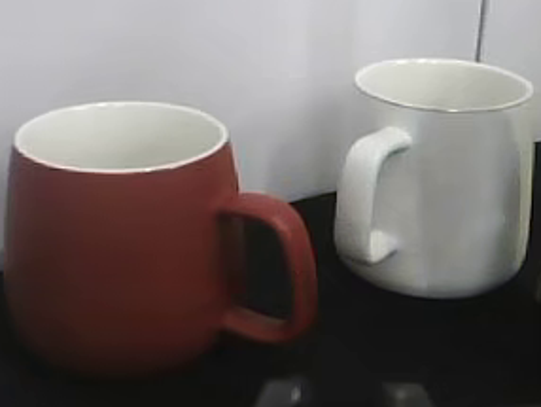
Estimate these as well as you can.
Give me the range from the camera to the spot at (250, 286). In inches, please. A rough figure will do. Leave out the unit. 16
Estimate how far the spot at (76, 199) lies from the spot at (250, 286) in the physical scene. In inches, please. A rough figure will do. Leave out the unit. 4
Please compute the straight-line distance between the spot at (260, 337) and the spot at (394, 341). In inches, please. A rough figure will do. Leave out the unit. 2
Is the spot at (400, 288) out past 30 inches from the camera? nope
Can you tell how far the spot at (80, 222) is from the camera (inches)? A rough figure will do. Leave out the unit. 13
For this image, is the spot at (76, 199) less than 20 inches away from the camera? yep
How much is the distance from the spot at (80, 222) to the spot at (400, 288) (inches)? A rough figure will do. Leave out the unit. 6
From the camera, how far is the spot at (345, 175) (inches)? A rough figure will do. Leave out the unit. 15
